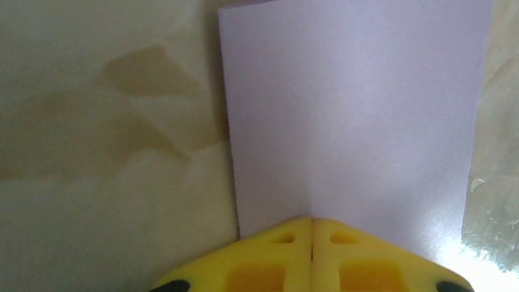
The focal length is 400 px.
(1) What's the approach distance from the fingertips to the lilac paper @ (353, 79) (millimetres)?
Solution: Close to 13 millimeters.
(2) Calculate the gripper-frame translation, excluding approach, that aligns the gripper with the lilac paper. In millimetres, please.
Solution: The move is 9 millimeters right and 35 millimeters up.
